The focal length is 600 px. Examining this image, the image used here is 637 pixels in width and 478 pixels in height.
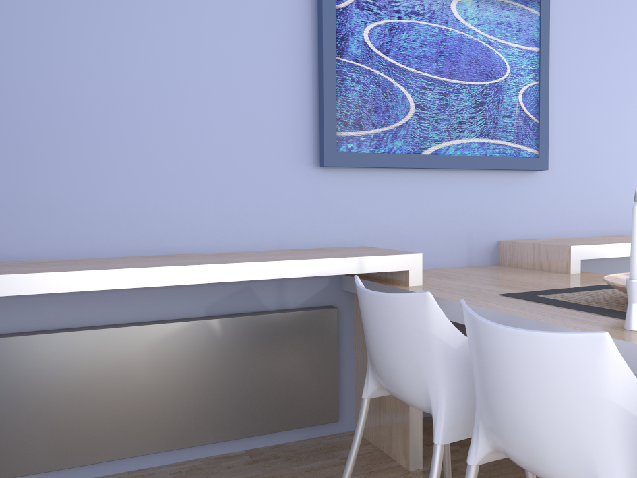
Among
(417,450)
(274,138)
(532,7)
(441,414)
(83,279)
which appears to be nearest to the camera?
(441,414)

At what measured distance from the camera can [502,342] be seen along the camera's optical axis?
1.29 meters

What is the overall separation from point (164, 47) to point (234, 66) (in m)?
0.28

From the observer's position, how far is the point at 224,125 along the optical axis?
2.42 meters

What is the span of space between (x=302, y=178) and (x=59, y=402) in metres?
1.28

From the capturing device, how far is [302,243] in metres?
2.58

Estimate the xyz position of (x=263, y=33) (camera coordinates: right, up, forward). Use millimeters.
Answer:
(-226, 851, 2467)

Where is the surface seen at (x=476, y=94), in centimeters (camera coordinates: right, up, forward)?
(75, 68, 283)

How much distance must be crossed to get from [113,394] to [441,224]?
64.4 inches

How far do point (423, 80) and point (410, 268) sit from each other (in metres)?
0.95

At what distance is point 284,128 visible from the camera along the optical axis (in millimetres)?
2525

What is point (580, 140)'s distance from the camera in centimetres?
321

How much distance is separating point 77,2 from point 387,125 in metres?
1.33

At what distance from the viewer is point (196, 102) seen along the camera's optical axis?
2.37 meters

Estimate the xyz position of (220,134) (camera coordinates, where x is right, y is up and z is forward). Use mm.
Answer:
(-396, 423, 2416)

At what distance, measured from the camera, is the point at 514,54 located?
2915 millimetres

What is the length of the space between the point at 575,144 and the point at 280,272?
1994mm

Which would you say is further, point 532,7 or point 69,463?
point 532,7

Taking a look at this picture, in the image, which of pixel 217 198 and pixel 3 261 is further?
pixel 217 198

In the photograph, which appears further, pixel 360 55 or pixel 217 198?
pixel 360 55

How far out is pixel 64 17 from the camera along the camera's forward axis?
2.16m

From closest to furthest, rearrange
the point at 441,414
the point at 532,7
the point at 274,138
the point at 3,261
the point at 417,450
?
the point at 441,414, the point at 3,261, the point at 417,450, the point at 274,138, the point at 532,7

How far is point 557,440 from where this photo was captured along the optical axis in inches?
48.2
